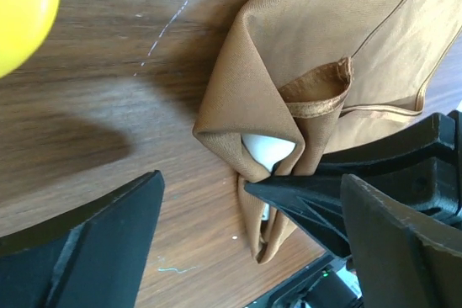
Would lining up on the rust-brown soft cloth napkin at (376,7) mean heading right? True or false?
true

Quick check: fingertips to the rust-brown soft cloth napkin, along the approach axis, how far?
approx. 12.5 cm

